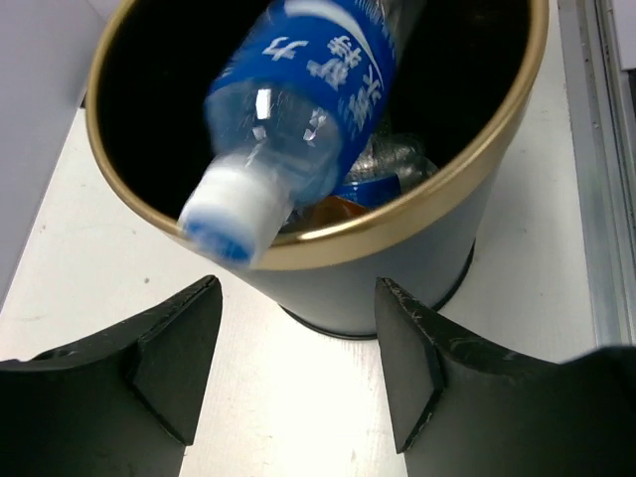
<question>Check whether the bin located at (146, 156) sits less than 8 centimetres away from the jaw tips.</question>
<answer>No.</answer>
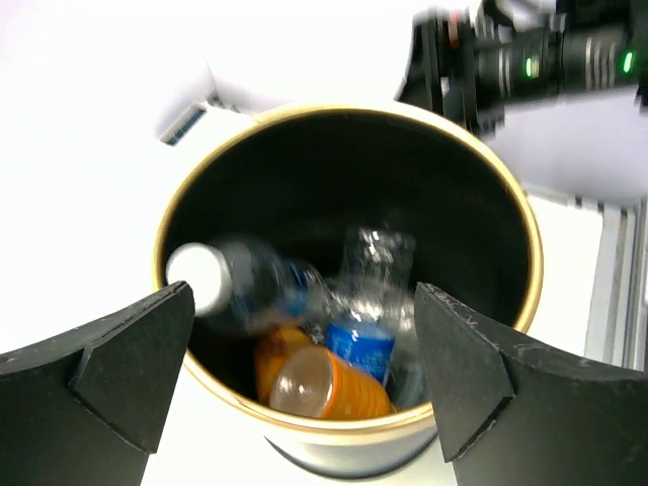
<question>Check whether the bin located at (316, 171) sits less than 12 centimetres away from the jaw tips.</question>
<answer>No.</answer>
